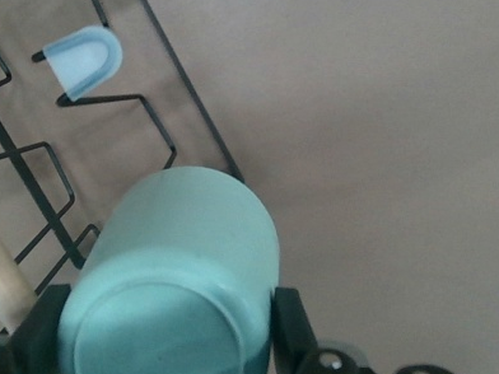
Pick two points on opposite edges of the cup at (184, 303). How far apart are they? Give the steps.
True size ≈ 5.3 cm
Edges: (73, 291), (269, 313)
Apparent size = √((269 - 73)² + (313 - 291)²) = 197 px
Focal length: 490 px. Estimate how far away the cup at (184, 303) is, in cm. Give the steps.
Depth = focal length × true size / apparent size = 490 × 5.3 / 197 = 13.2 cm
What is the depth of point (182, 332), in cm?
13.0
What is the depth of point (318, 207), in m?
0.332
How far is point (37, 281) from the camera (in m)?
0.359
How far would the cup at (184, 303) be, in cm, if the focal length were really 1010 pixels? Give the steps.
Depth = focal length × true size / apparent size = 1010 × 5.3 / 197 = 27.2 cm
